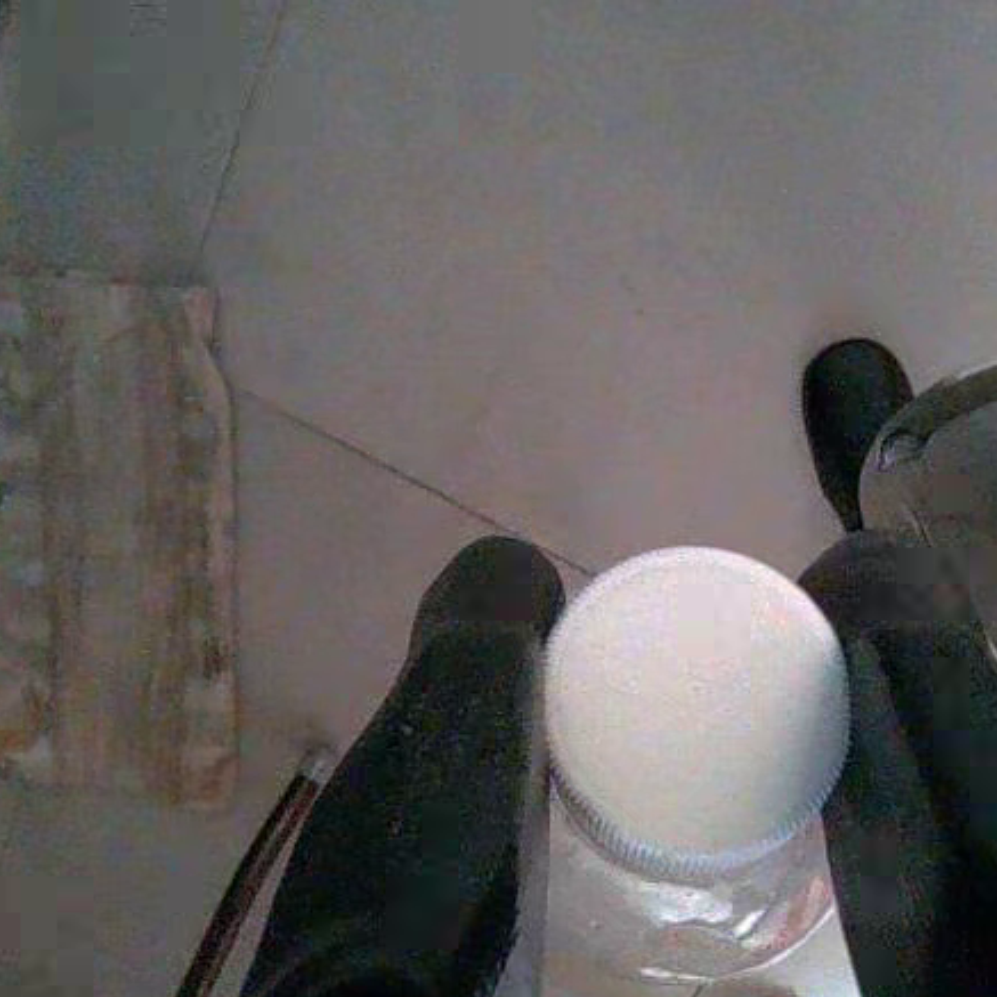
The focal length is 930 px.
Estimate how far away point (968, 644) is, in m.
0.078
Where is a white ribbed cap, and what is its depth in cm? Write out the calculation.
Location: (692, 667)
Opposite edges: (696, 548), (696, 879)
Size in pixels = 879 - 548 = 331 px
True size ~ 2.8 cm
Depth = focal length * true size / size in pixels = 930 * 2.8 / 331 = 7.9 cm
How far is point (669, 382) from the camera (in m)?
0.617
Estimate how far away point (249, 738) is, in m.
0.742
